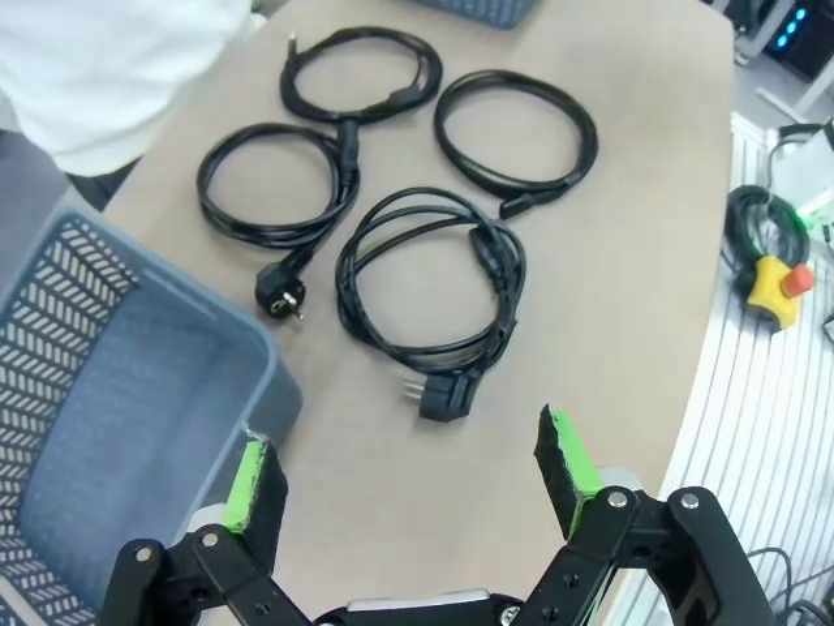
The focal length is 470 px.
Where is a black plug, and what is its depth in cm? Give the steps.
Location: (447, 394)
Edge pixels: (442, 374), (448, 421)
Size in the image = sqrt((448 - 442)^2 + (421 - 374)^2) = 47 px
True size ≈ 3.4 cm
Distance = focal length * true size / size in the image = 470 * 3.4 / 47 = 34.0 cm
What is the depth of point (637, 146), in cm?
45.7
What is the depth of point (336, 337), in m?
0.381
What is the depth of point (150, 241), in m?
0.403
